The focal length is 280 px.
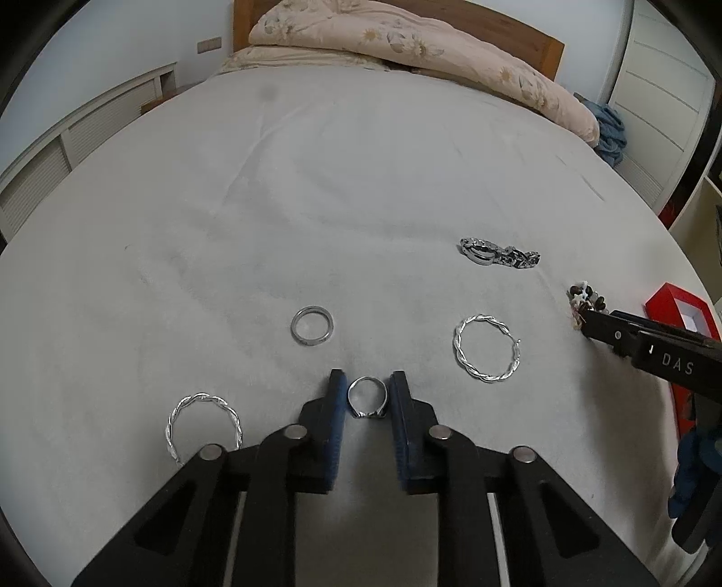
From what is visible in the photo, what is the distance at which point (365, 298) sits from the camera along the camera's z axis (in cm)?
15.4

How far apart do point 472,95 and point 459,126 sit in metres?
0.538

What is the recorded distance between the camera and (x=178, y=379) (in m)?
0.114

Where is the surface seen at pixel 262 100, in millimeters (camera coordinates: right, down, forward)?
(-201, -401, 402)

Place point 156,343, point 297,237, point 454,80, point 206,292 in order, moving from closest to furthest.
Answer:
point 156,343 < point 206,292 < point 297,237 < point 454,80

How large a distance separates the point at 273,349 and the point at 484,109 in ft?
2.516

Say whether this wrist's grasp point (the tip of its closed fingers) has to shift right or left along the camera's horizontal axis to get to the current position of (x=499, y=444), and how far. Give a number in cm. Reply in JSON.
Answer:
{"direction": "right", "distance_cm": 6.6}

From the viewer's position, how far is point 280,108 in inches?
14.13

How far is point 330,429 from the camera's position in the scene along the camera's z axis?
0.272 ft

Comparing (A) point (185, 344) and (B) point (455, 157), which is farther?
(B) point (455, 157)

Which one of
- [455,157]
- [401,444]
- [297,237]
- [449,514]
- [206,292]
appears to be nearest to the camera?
[449,514]

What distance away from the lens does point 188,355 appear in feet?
0.399

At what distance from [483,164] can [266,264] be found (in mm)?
291

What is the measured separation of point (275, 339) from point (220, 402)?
42 millimetres

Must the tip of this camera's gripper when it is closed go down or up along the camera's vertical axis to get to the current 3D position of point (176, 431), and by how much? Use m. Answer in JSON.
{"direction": "down", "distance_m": 0.024}

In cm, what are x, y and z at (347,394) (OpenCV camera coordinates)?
(-0.9, 3.9, 12.0)

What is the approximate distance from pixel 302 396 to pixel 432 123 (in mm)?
439

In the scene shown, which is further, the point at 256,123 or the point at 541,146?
the point at 541,146

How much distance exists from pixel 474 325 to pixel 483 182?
19.2cm

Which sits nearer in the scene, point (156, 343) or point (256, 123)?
point (156, 343)

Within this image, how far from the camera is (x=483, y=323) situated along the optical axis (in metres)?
0.154

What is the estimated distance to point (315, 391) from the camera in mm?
122

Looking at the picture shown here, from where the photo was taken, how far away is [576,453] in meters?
0.109

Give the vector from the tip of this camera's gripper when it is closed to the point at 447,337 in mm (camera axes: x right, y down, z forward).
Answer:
(44, -18, 15)

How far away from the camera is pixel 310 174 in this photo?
8.90 inches

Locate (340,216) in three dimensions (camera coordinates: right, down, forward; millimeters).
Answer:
(-19, -65, 194)

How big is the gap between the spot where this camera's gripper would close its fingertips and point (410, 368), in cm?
2.3
